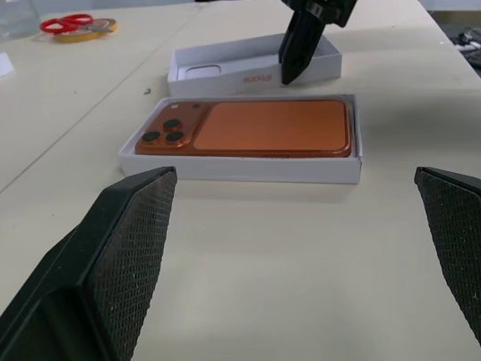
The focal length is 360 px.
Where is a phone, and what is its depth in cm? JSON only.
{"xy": [326, 136], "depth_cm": 25.0}
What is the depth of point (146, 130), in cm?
28.4
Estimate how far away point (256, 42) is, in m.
0.44
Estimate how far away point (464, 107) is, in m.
0.32
